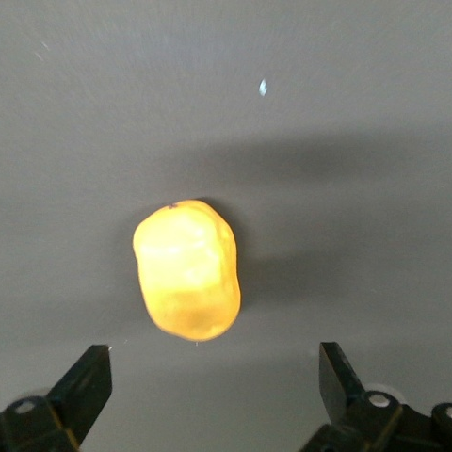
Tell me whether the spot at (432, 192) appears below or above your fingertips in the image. Above
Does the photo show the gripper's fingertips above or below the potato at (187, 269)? Below
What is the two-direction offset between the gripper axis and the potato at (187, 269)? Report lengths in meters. Left 0.020 meters; up 0.035 meters
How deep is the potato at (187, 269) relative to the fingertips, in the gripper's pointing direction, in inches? Roughly 2.0 inches
